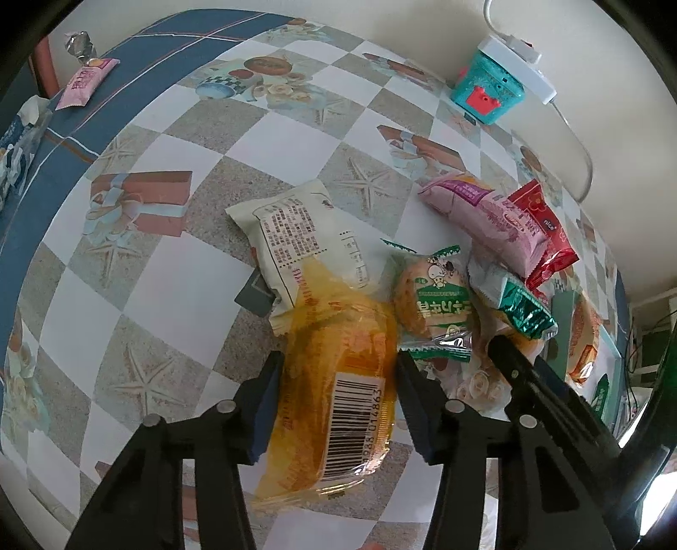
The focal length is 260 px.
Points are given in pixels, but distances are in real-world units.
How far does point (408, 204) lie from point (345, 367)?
14.0 centimetres

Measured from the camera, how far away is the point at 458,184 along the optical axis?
0.537 ft

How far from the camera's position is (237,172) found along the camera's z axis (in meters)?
0.153

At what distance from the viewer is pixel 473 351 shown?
0.173m

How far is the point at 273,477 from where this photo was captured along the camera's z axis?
0.085 meters

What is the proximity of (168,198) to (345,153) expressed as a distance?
0.133 metres

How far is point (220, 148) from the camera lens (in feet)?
0.503

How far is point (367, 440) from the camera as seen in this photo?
93 millimetres

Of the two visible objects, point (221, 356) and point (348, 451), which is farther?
point (221, 356)

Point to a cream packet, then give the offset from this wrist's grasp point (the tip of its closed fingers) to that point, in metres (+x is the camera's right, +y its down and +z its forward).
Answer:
(296, 237), offset (-0.021, -0.063, 0.004)

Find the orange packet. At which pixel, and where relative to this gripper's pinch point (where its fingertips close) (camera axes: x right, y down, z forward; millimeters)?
[339,389], offset (1, 2, -38)

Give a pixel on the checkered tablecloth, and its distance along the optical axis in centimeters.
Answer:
(140,271), 12.2 centimeters

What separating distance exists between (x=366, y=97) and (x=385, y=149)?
0.079 m

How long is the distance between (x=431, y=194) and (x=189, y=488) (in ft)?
0.841

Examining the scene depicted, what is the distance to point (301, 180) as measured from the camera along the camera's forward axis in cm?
16.4

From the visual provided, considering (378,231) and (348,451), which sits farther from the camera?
(378,231)

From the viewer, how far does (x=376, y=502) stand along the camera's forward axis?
5.05 inches

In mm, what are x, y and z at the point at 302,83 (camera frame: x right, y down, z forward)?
(-33, -200, 190)

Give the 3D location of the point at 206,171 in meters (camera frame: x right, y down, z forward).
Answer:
(-0.089, -0.081, 0.147)

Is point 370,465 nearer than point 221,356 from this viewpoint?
Yes
